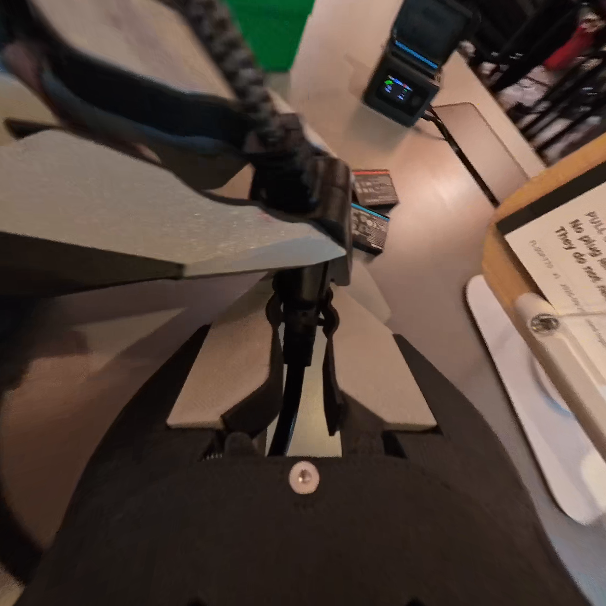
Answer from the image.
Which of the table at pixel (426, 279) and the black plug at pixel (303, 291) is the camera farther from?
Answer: It would be the table.
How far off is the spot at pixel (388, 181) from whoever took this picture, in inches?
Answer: I'd say 10.4in.
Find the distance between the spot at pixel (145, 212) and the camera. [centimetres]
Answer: I'd estimate 6.2cm.
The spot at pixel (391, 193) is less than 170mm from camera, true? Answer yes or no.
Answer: No
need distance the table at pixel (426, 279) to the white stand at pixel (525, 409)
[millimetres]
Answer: Estimated: 148mm.
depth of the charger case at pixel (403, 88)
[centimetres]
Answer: The charger case at pixel (403, 88) sits about 29.0cm away.
